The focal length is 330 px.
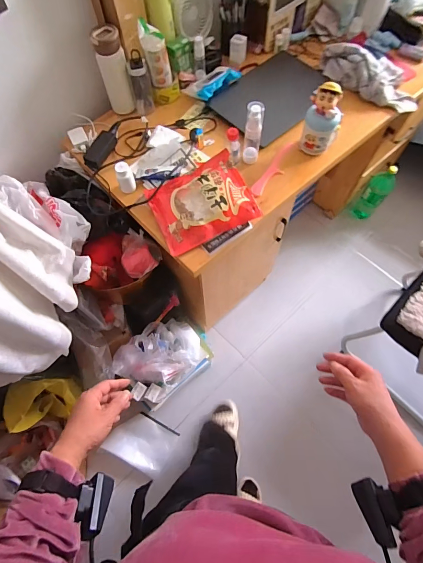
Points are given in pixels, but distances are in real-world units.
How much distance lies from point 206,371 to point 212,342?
0.457ft

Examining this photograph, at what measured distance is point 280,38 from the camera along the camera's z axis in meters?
1.142

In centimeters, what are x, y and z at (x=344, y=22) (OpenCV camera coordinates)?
(44.7, -86.6, 119.1)

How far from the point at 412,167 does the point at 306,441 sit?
1451 mm

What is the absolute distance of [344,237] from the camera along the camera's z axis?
1.887 metres

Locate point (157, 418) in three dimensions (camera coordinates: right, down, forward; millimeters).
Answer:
(-231, 590, 1342)

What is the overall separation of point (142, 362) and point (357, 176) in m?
1.275

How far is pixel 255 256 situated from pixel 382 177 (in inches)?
33.09

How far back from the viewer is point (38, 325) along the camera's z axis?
68.0 centimetres

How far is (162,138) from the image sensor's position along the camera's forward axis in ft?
3.243

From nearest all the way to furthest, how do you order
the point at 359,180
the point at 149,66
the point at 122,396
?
1. the point at 122,396
2. the point at 149,66
3. the point at 359,180

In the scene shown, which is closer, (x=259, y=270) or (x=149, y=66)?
(x=149, y=66)

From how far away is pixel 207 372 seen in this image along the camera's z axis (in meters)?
1.481

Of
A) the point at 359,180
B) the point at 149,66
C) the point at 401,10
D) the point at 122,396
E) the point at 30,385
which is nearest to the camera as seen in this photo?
the point at 122,396

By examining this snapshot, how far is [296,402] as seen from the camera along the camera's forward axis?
1.430 meters

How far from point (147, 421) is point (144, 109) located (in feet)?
3.810

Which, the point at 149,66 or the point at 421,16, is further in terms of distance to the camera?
the point at 421,16

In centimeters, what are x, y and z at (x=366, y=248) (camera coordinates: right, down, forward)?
(85.4, -17.4, 185.7)

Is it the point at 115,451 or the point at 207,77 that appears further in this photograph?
the point at 115,451

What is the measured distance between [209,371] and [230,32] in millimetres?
1265

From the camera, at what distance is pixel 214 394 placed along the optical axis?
1477mm

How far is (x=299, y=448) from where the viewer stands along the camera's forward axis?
1374mm

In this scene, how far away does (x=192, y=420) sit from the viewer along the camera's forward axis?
1.389 meters
